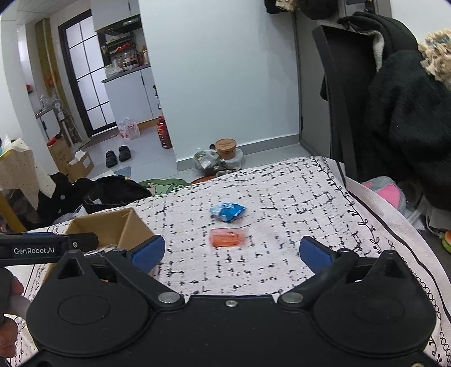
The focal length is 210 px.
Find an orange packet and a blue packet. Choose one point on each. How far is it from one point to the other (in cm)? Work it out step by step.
Orange packet: pixel (227, 237), depth ≈ 33.5 cm
Blue packet: pixel (229, 211), depth ≈ 37.1 cm
Difference in the image plane ≈ 3.9 cm
Depth difference = 37.1 − 33.5 = 3.6 cm
Total distance = √(difference in the image plane² + depth difference²) = √(3.9² + 3.6²) = 5.3 cm
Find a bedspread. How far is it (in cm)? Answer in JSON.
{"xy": [296, 197], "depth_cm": 39.6}
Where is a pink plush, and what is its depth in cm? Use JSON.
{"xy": [388, 192], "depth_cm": 29.7}
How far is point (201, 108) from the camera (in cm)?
131.5
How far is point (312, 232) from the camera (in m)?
0.325
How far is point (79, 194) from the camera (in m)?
1.244
